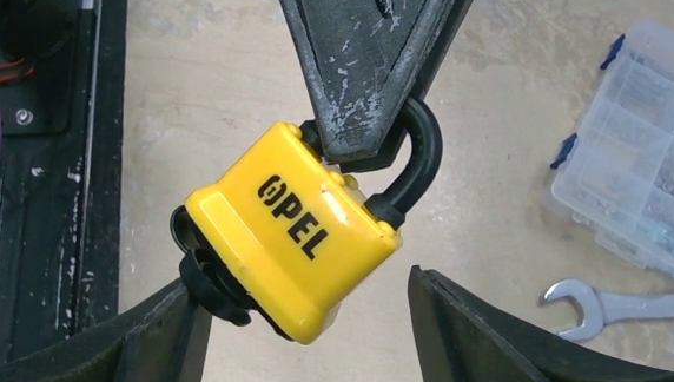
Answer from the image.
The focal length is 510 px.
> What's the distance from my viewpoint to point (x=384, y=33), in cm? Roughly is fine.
12cm
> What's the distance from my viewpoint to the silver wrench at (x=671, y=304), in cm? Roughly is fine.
42cm
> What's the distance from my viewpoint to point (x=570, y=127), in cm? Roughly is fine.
48cm
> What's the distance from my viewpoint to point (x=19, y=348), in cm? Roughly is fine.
37cm
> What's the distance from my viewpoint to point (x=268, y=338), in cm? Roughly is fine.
39cm
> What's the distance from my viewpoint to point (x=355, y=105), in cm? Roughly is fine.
12cm
